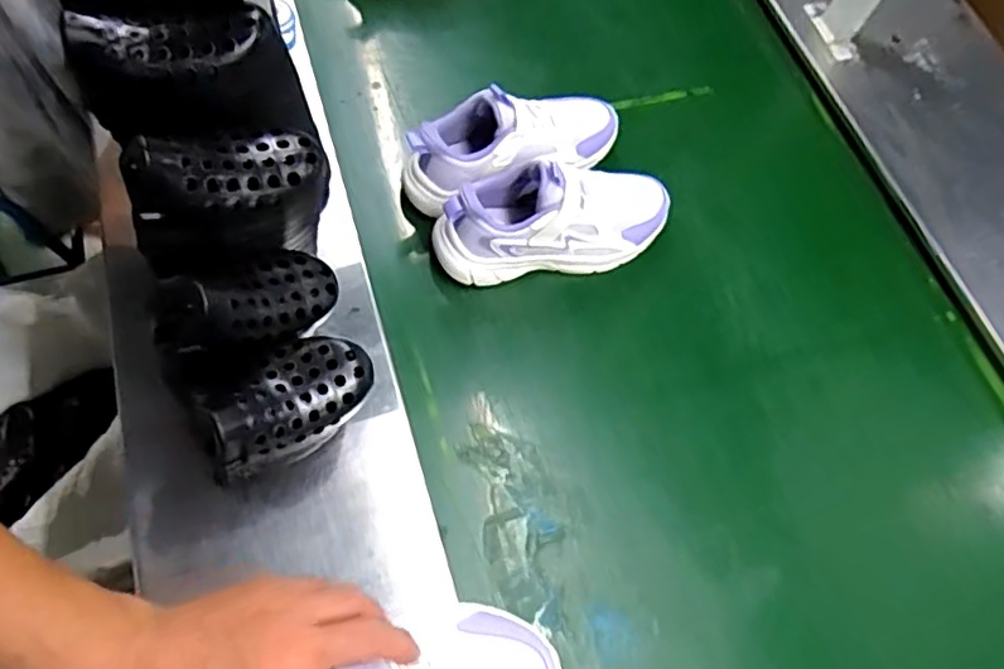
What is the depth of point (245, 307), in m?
0.495
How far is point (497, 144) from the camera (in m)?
0.683
